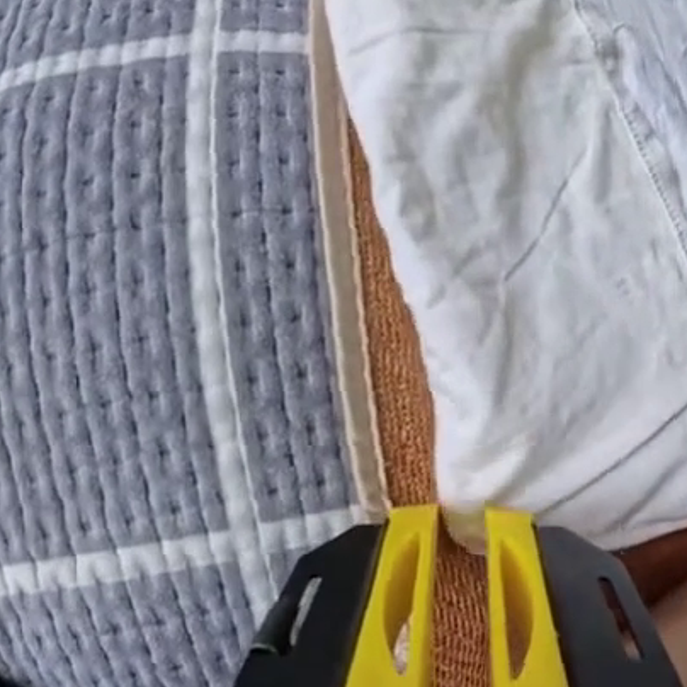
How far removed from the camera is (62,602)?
22.5 centimetres

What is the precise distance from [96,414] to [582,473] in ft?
0.962

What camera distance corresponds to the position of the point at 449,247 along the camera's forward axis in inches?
10.32

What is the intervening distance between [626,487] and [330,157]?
284 millimetres

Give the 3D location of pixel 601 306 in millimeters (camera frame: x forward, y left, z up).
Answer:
(291, -166, 33)

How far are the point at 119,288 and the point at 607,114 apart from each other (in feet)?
1.070

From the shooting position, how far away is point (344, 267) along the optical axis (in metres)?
0.265

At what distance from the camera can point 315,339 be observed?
259 millimetres

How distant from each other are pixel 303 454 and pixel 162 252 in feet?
0.430

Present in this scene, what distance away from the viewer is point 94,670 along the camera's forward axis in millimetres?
220

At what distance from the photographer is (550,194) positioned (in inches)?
11.34

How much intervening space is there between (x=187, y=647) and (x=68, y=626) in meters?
0.074

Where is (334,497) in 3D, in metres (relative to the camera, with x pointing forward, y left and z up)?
(0.250, 0.006, -0.081)

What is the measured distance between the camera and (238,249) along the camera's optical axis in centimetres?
25.9

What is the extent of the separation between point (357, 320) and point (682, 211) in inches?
10.52

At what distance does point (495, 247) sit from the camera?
272 millimetres

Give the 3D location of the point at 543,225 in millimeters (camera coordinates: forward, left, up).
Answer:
(284, -118, 79)

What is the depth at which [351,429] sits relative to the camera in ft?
0.836
